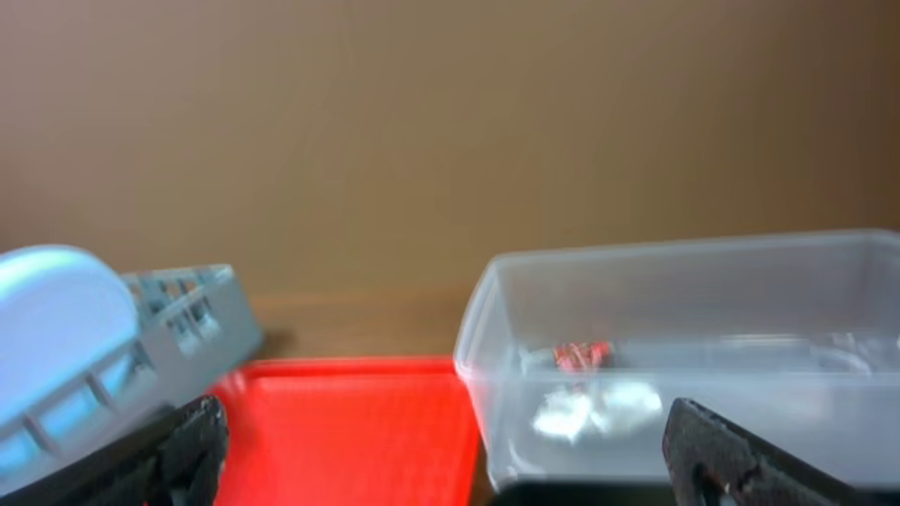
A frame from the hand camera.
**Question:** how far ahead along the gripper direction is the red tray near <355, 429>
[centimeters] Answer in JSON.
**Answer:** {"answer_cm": 22.4}

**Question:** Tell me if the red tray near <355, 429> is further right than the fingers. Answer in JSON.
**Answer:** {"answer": false}

